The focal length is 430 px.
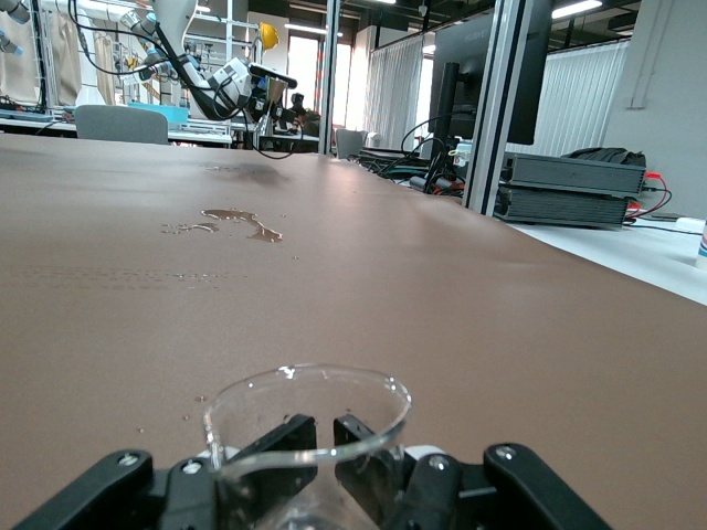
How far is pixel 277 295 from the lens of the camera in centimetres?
33.0

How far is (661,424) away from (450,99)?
1124mm

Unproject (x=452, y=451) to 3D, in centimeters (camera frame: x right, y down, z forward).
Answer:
(4.2, 8.1, 18.7)

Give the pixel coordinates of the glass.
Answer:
[304,426]

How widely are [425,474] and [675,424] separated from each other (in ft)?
0.619

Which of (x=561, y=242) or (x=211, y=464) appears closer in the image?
(x=211, y=464)

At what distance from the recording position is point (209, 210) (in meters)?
0.593

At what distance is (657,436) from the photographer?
0.691ft

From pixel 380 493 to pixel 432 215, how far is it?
24.71 inches

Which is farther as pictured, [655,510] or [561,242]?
[561,242]

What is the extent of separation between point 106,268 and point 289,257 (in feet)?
0.518

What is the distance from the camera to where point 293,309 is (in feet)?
1.013

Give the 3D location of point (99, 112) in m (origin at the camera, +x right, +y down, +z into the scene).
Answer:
(-1.373, -0.831, 2.272)

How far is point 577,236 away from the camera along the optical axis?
709mm

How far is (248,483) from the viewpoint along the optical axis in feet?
0.349

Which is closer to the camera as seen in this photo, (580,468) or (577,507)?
(577,507)

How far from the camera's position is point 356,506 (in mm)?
90

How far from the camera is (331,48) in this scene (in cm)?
163.1
